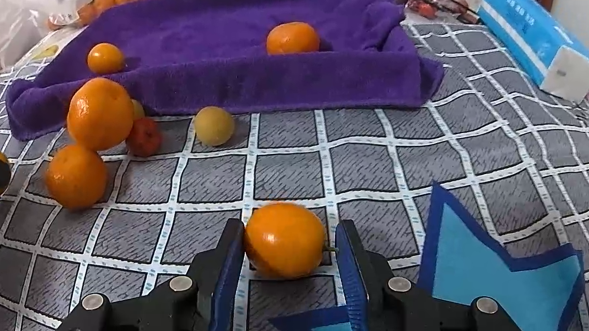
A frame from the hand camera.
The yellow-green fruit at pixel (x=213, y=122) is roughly 24 mm across.
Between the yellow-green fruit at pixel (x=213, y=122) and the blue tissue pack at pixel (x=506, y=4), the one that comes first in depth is the yellow-green fruit.
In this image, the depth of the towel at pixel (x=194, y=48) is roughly 267 mm.
